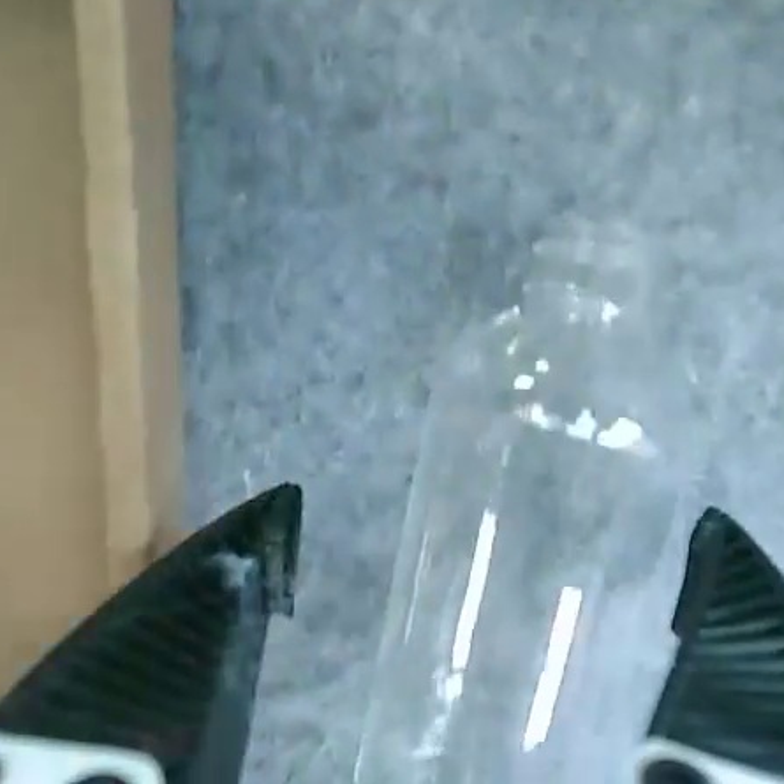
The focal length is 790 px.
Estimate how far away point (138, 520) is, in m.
0.105
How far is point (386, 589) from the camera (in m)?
0.156
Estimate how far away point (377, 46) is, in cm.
13.4
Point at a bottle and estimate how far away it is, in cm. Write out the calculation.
Pixel: (539, 518)
Endpoints: (413, 491), (664, 541)
Span in pixels = √((664 - 413)² + (541 - 491)²) = 256 px
Physical span ≈ 4.9 cm
Depth = focal length · physical span / span in pixels = 790 · 4.9 / 256 = 15.1 cm
